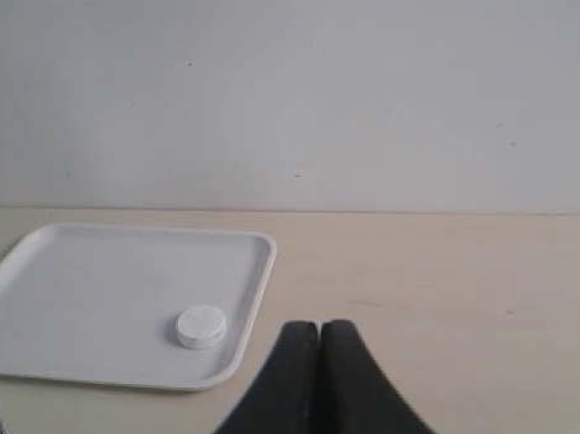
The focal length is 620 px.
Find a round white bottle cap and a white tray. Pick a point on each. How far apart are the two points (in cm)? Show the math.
Round white bottle cap: at (202, 322), depth ≈ 50.7 cm
White tray: at (79, 306), depth ≈ 55.0 cm
Offset across the image ≈ 11.6 cm
Depth offset = 55.0 − 50.7 = 4.3 cm
Total distance = √(offset across the image² + depth offset²) = √(11.6² + 4.3²) = 12.4 cm
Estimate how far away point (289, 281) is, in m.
0.565
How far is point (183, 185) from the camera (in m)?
0.664
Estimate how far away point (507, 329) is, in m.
0.499
